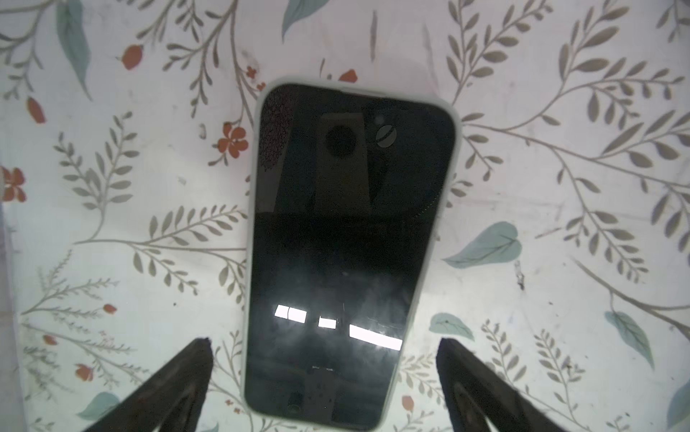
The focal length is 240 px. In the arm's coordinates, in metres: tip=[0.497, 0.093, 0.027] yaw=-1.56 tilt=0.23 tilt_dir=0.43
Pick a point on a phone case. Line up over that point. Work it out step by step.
Phone case: at (341, 86)
Where the gripper would land: (326, 320)
Gap right in the picture ≈ 0.006 m
Gap up in the picture ≈ 0.094 m
Picture right, in the arm's axes = (cos(yaw), sin(yaw)) = (cos(-1.56), sin(-1.56)) = (0.011, -1.000)
Picture up, in the arm's axes = (-sin(yaw), cos(yaw)) = (1.000, 0.011)
Move = gap right × picture right + gap up × picture up = 0.006 × (0.011, -1.000) + 0.094 × (1.000, 0.011) = (0.094, -0.005) m
Goal = tip + move = (0.497, 0.093) + (0.094, -0.005) = (0.591, 0.088) m
Distance to move = √(0.094² + (-0.005)²) = 0.094 m
Lined up already (within 0.02 m)? 0.094 ≥ 0.02, so no
